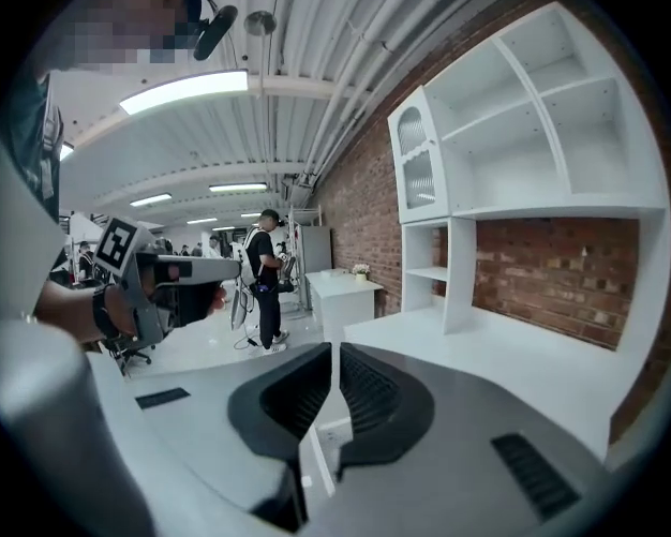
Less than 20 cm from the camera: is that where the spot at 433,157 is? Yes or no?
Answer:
No
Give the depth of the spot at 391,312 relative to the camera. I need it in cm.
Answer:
It's roughly 141.1 cm from the lens.
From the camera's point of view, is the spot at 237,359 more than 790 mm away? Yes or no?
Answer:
Yes
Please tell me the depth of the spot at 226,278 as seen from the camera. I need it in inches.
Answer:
About 6.8 in.
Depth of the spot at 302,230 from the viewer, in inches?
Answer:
About 100.4 in.
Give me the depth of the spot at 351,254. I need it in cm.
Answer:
213.9 cm from the camera.
